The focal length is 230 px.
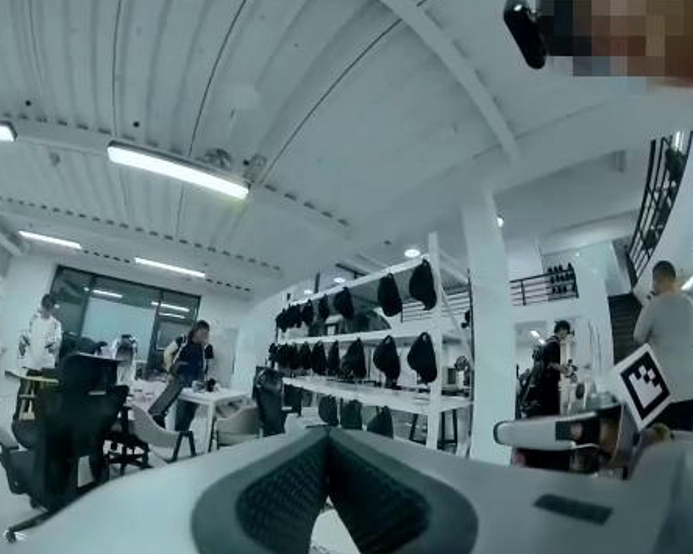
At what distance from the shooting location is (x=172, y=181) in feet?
7.012

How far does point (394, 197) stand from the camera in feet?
8.076

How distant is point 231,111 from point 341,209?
1511 mm

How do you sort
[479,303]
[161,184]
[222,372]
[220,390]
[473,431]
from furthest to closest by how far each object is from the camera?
[222,372], [220,390], [161,184], [479,303], [473,431]

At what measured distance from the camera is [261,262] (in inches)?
161.47

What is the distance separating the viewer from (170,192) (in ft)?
7.496

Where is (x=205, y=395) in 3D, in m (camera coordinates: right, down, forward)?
(-1.491, 1.227, 2.014)

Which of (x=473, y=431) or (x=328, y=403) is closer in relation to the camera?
(x=473, y=431)

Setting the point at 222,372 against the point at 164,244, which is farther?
the point at 222,372

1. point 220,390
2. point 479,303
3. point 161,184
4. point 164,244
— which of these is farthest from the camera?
point 164,244

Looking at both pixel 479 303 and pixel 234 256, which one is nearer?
pixel 479 303

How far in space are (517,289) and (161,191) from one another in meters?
8.536

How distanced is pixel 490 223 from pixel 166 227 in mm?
3902

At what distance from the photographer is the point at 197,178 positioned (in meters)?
1.643

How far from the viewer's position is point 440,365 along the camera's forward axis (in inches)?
43.53

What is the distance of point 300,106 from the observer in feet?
5.070

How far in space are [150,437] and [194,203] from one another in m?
2.527

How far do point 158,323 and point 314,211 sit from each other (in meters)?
3.964

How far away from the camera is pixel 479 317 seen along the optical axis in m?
1.479

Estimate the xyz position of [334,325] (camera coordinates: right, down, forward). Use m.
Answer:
(-0.107, 0.455, 2.180)

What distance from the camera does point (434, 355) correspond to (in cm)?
112.7

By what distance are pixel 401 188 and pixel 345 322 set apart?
1.437m

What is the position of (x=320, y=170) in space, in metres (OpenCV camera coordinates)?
(-0.228, -1.003, 2.157)
